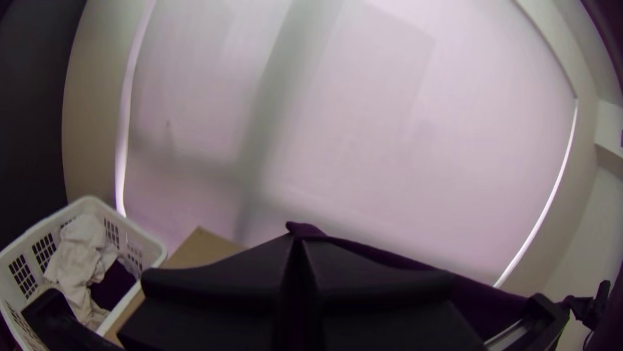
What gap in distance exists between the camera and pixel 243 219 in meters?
0.709

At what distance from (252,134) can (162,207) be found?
0.452 meters

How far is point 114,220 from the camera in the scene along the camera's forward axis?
1.765 ft

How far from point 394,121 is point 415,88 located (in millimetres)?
118

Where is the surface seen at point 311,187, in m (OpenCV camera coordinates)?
(0.047, 0.023, 0.654)

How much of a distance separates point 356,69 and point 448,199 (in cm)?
51.2

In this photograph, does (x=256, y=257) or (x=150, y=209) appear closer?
(x=256, y=257)

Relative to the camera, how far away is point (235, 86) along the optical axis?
56.5 cm

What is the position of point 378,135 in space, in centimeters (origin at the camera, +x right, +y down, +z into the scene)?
(22.9, -12.2, 58.3)

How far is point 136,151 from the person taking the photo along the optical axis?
0.657 meters

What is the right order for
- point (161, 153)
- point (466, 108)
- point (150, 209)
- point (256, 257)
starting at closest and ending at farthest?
1. point (256, 257)
2. point (466, 108)
3. point (161, 153)
4. point (150, 209)

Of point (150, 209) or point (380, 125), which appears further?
point (150, 209)

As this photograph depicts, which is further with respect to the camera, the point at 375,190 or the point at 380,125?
the point at 375,190

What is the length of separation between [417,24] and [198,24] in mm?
636

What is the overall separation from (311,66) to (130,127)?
649mm

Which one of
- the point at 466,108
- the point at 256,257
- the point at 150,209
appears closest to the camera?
the point at 256,257

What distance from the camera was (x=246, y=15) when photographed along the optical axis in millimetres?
489

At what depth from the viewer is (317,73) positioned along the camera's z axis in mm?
541

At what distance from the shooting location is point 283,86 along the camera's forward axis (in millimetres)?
559

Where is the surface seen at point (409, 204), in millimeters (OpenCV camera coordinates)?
(362, 78, 644)

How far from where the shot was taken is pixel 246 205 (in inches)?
27.17

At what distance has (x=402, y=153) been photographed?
0.594 m

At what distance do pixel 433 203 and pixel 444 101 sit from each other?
330 mm
